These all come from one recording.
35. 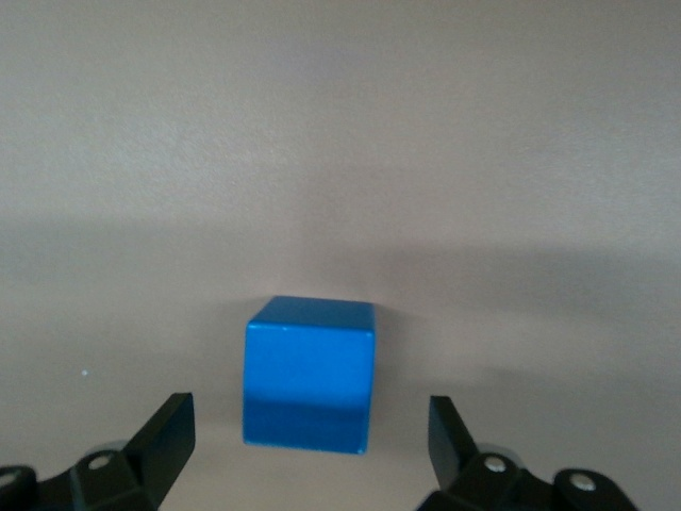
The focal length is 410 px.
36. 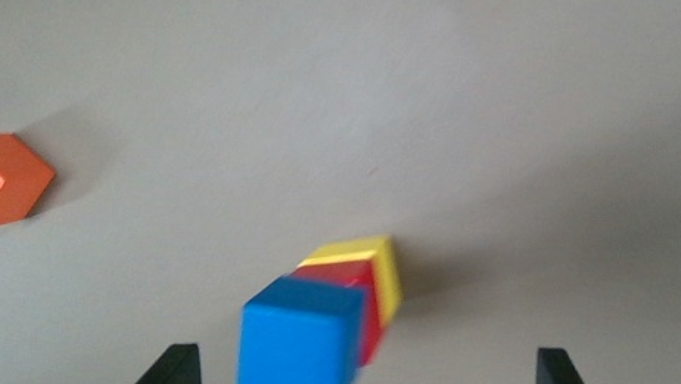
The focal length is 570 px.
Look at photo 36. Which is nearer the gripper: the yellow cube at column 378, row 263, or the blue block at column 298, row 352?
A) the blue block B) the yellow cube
A) the blue block
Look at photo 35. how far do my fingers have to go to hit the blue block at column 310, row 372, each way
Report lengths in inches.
left 0.1 inches, up 0.6 inches, back 0.2 inches
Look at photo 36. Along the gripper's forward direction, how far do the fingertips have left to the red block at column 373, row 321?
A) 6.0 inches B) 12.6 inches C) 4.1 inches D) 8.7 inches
A) 6.0 inches
